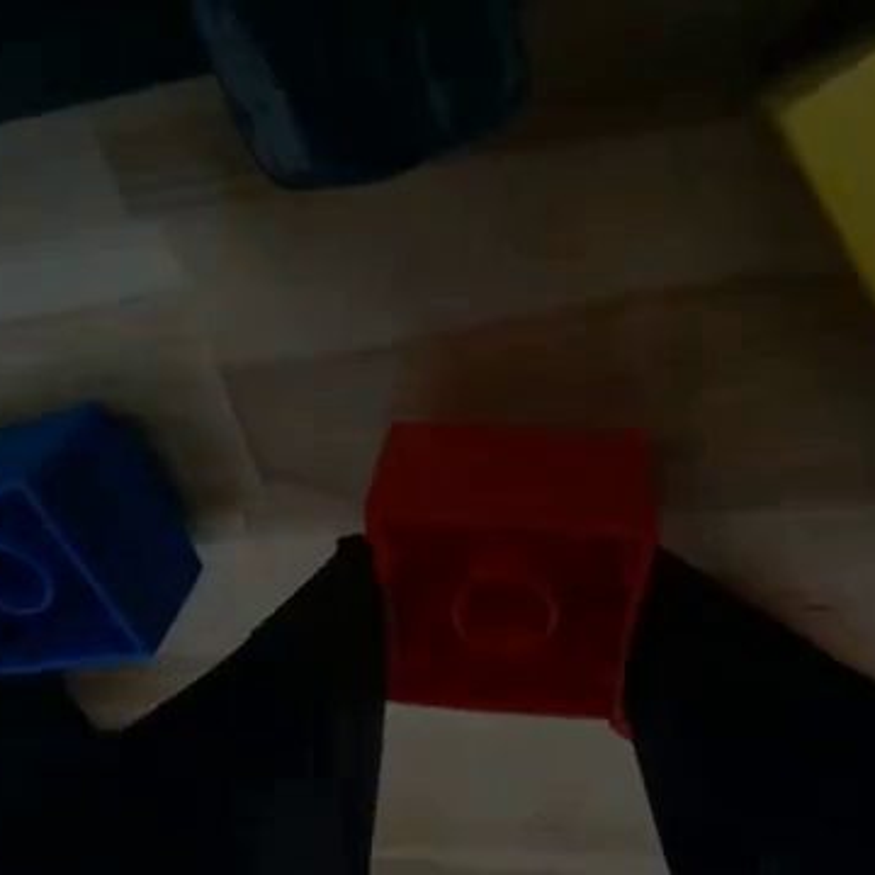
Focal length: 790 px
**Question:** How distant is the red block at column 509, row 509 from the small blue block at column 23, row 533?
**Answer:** Measured in 3D, the distance from the small blue block at column 23, row 533 to the red block at column 509, row 509 is 2.5 inches.

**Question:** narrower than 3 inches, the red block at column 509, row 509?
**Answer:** yes

